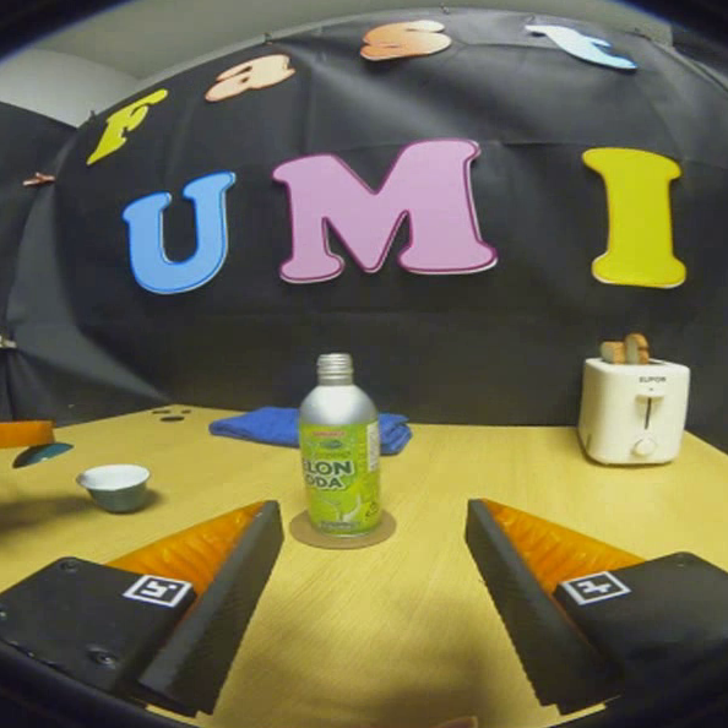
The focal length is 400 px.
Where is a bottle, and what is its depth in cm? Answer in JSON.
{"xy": [340, 420], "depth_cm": 31.1}
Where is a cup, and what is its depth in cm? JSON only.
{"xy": [121, 492], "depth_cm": 34.4}
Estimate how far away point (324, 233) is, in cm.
69.1
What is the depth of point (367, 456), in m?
0.321
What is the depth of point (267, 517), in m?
0.133
